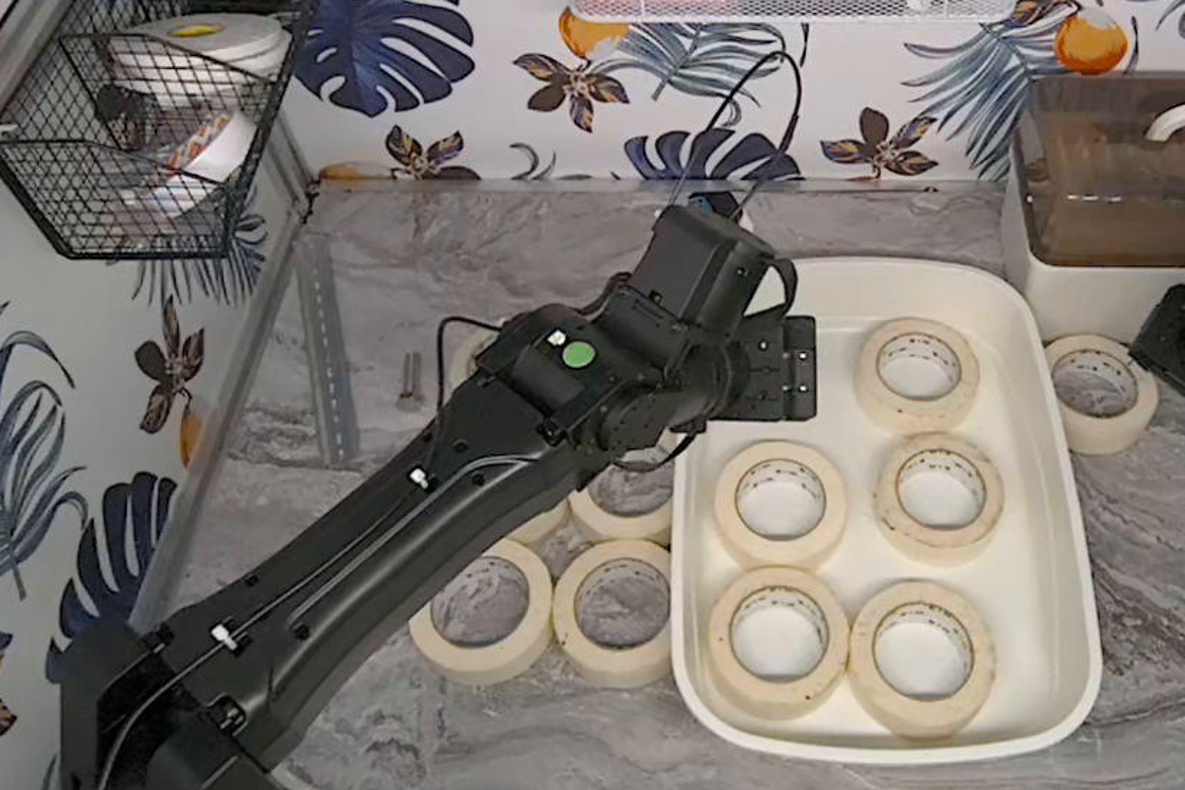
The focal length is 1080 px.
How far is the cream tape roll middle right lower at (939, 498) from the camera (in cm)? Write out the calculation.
Edges: (894, 452), (984, 543)
Physical span ≈ 11.1 cm
Apparent span = √((984 - 894)² + (543 - 452)²) = 128 px
Distance from the camera = focal length × physical span / apparent span = 1080 × 11.1 / 128 = 93.7 cm
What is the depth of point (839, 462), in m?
0.988
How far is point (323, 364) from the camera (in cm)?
108.0
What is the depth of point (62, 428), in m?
0.864
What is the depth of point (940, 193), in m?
1.238
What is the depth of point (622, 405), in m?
0.519
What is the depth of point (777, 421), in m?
0.678
